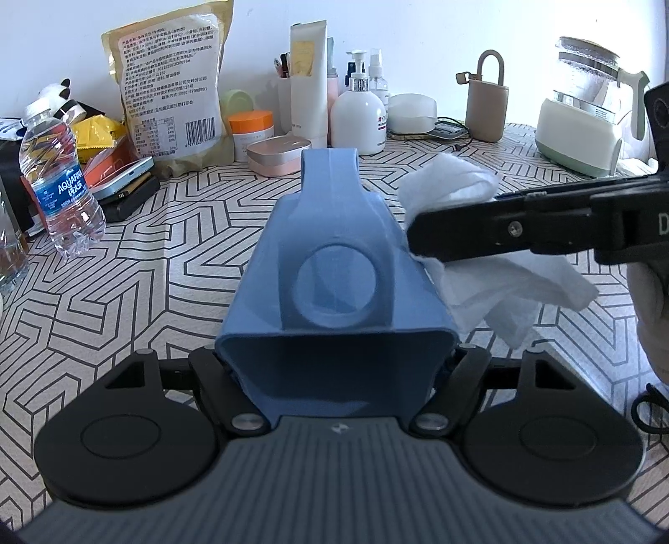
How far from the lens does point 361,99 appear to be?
1.110 feet

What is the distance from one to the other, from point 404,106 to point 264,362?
1.445 ft

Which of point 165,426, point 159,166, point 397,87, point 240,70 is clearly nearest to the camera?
point 165,426

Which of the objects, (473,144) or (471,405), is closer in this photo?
(471,405)

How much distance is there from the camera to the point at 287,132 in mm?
414

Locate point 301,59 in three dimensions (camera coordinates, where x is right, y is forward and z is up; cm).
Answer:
(-4.2, 31.2, 24.1)

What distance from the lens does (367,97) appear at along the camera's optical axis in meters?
0.338

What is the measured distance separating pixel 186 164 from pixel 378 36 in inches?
15.60

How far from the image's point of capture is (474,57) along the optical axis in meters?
0.504

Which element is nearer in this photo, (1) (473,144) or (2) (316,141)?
(2) (316,141)

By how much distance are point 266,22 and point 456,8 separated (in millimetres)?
378

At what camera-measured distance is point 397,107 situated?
0.417m

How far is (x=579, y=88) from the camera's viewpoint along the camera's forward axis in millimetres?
296

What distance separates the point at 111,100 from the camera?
35.5 cm

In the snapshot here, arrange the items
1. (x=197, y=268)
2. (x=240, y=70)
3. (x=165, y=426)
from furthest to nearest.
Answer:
(x=240, y=70) > (x=197, y=268) > (x=165, y=426)

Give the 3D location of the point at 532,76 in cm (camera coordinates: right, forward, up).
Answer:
(47.3, 54.6, 45.3)

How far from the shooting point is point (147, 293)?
18.4 centimetres

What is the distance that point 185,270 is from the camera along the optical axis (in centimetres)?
20.6

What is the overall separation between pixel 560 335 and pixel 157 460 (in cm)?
20.2

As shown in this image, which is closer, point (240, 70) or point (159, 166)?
point (159, 166)

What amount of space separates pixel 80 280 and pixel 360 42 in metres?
0.533

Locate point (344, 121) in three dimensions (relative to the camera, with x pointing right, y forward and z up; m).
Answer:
(0.008, 0.346, 0.168)

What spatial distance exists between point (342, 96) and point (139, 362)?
36.4 centimetres
